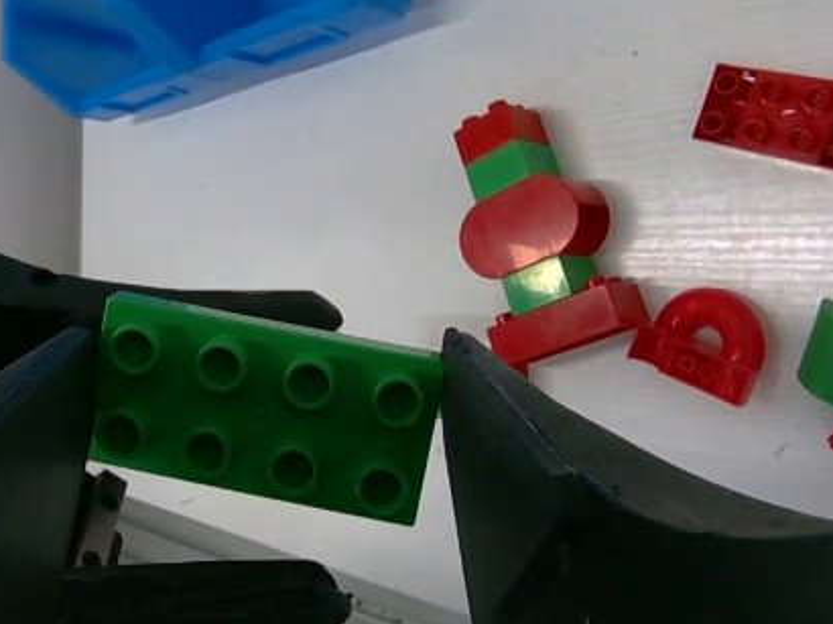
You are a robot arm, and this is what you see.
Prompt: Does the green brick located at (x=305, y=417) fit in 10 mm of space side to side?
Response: No

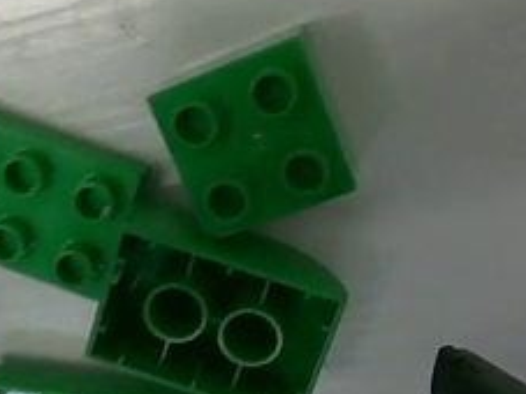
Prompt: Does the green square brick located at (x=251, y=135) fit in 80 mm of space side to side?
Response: Yes

